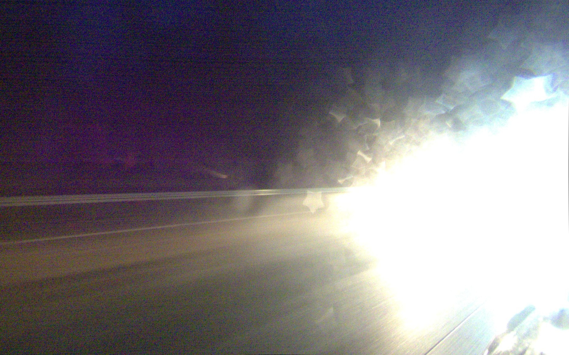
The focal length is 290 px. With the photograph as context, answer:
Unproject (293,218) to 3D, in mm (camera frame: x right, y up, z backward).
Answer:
(436, -1484, -10115)

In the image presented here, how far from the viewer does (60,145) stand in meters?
17.9

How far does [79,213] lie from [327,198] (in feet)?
43.5

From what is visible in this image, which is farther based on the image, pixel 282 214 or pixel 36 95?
pixel 36 95

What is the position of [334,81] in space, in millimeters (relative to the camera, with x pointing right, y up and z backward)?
(234, 392, -1289)

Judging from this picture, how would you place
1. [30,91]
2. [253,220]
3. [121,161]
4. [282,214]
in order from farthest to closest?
[121,161]
[30,91]
[282,214]
[253,220]

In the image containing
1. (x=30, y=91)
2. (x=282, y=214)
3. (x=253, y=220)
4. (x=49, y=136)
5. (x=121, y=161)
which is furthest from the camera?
(x=121, y=161)

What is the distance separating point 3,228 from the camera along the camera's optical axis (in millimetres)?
9141

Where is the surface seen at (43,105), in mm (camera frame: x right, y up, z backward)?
(-17427, 4825, -21572)

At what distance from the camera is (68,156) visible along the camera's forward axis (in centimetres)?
1840

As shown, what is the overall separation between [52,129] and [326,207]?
55.8 ft

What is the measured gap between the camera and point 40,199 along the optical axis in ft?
32.3

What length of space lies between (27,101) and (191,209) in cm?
1742

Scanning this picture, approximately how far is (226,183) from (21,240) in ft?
54.8

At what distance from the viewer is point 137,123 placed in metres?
26.9

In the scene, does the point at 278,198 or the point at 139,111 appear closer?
the point at 278,198

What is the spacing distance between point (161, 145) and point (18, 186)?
1926 centimetres

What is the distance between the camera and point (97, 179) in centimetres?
1578

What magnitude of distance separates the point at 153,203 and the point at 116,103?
625 inches

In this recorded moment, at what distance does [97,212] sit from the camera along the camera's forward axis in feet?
35.5

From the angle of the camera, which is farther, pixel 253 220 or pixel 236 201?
pixel 236 201

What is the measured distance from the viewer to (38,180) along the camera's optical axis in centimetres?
1432

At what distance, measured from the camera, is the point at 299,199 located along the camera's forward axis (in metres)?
17.6
